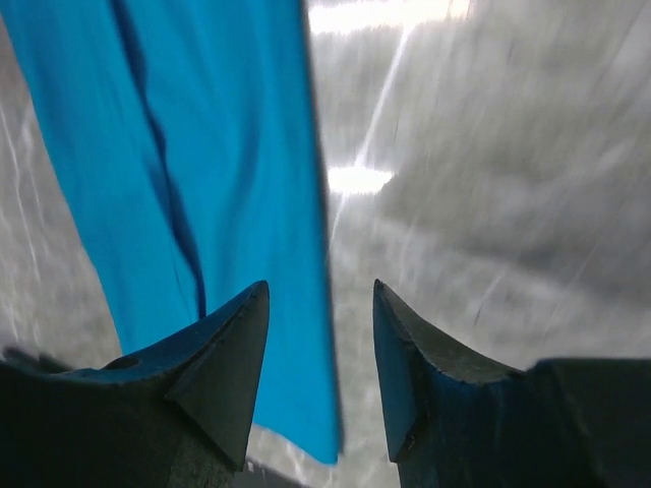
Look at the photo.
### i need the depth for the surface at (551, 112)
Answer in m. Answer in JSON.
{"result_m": 0.13}

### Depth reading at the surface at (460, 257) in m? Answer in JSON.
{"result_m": 0.17}

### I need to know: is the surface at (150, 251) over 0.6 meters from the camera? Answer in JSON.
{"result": false}

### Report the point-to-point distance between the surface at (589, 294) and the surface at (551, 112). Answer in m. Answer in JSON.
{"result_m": 0.07}

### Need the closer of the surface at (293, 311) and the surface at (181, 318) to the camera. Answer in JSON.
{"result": "surface at (293, 311)"}

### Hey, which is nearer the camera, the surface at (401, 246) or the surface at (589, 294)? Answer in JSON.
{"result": "surface at (589, 294)"}

